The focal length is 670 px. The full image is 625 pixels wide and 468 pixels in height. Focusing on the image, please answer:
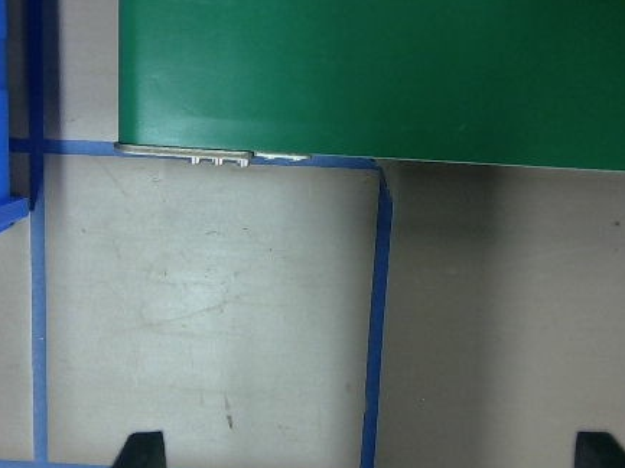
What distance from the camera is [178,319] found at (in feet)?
1.56

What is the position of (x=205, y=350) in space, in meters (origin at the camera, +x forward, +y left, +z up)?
(0.481, 0.076, -0.082)

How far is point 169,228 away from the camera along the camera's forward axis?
46.3 centimetres

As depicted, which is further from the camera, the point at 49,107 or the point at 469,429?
the point at 469,429

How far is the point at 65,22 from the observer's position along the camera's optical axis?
1.429 ft

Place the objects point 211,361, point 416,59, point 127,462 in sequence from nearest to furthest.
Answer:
point 127,462, point 416,59, point 211,361

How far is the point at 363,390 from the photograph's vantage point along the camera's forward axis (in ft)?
1.59

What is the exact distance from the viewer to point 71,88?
0.44m

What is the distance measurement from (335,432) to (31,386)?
0.726ft

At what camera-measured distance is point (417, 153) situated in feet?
1.25

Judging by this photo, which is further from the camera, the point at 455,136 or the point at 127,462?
the point at 455,136

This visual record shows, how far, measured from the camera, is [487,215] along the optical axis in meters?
0.46

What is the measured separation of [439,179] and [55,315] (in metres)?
0.28

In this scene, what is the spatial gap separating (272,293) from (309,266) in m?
0.03

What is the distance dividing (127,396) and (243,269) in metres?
0.13

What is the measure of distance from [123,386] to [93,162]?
161 mm

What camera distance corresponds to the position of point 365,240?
1.516 ft

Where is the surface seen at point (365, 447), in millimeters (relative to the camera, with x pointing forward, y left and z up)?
(493, -39, -155)

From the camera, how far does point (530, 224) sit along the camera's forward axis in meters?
0.46

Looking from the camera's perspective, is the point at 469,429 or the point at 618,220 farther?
the point at 469,429

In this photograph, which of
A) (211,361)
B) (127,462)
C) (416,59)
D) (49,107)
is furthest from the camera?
(211,361)

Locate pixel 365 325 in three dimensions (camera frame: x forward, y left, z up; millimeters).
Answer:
(475, -38, -65)

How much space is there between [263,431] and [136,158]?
21.5 cm
